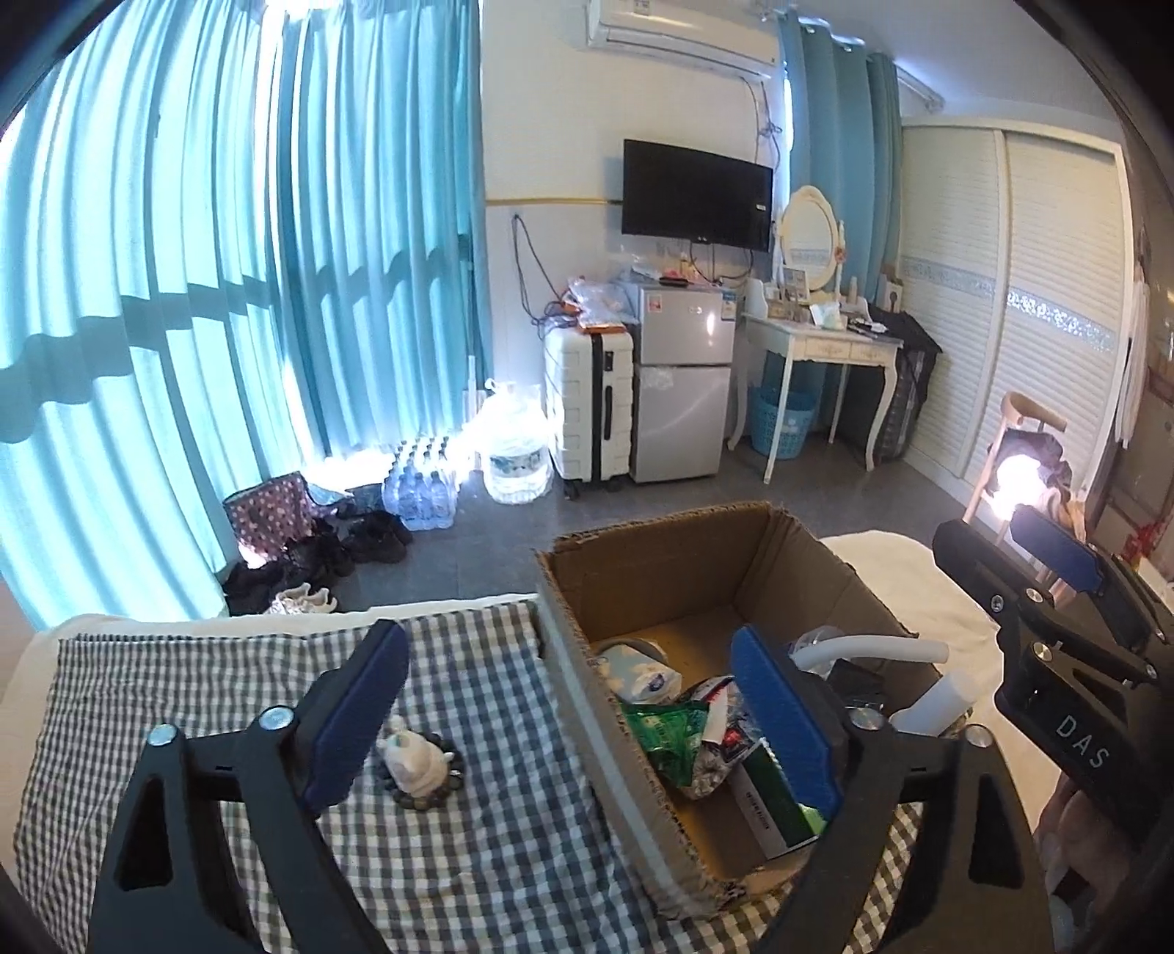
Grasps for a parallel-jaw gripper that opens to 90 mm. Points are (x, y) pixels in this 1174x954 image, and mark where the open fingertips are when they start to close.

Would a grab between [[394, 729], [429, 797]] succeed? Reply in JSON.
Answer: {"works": true}

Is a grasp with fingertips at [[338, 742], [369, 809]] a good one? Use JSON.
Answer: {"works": false, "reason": "misses"}

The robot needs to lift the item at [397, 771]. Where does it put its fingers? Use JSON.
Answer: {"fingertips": [[392, 727], [435, 798]]}

